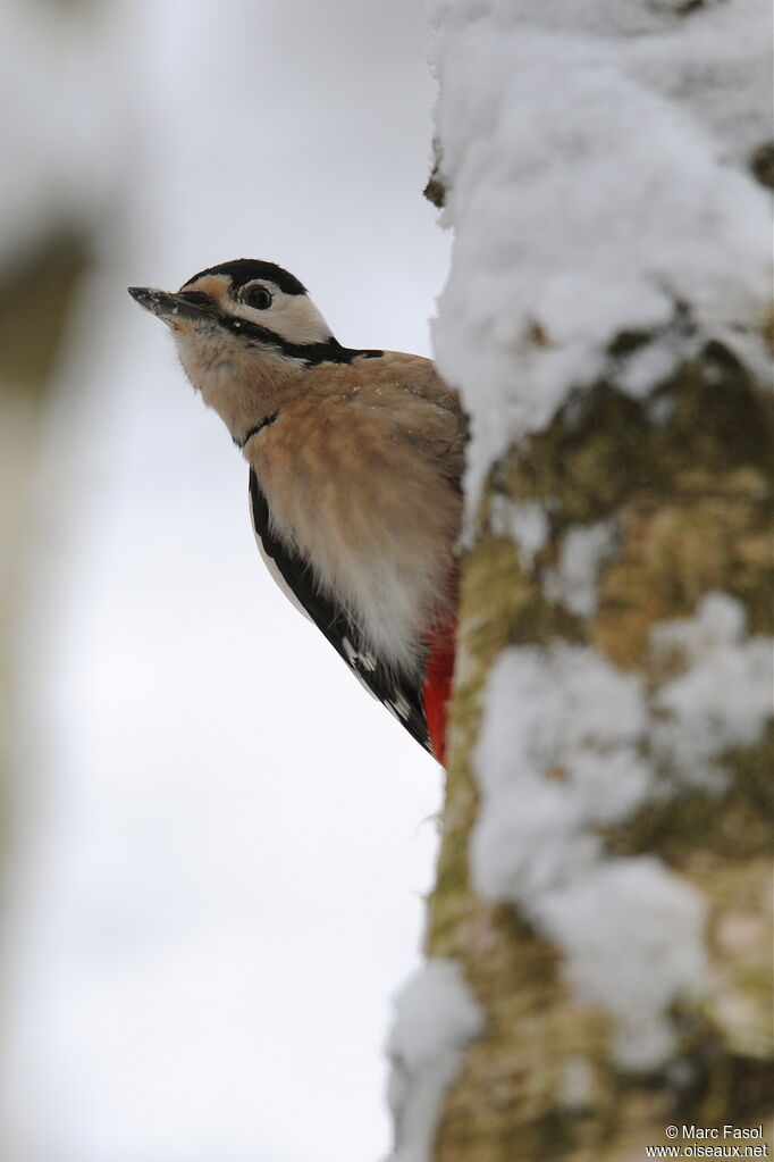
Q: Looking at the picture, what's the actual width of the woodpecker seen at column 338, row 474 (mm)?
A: ~61 mm
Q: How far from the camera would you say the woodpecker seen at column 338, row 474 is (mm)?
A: ~540 mm
